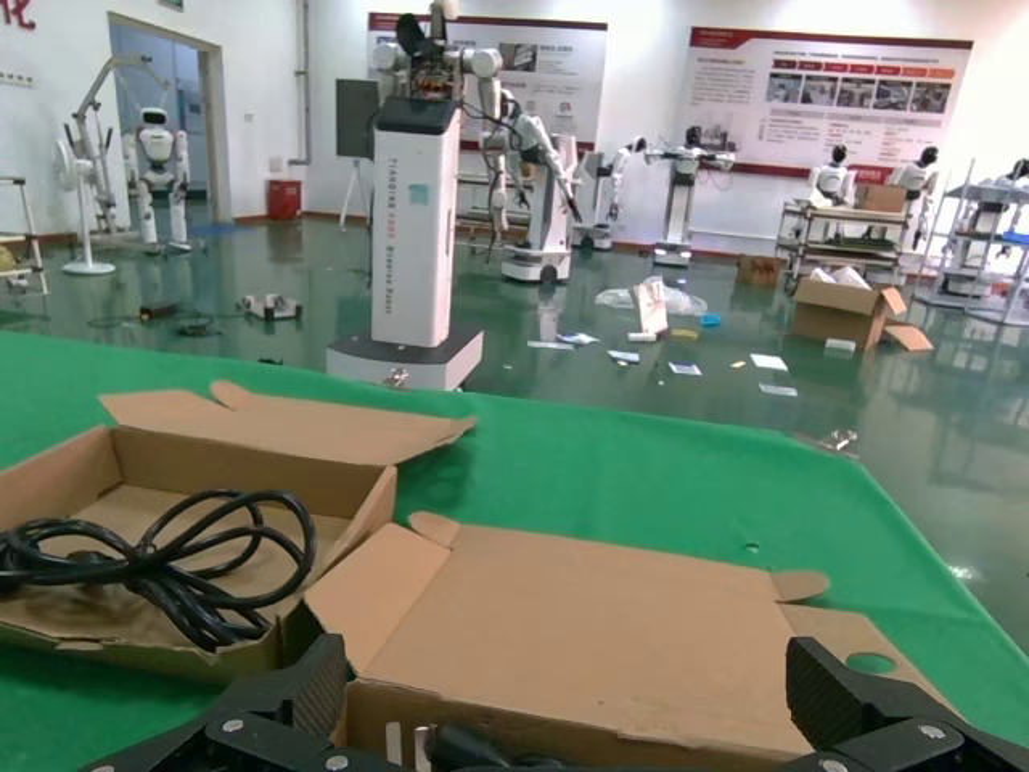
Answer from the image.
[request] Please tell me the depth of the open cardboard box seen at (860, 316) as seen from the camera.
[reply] 428.2 centimeters.
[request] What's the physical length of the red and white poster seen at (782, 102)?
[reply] 250.0 centimeters.
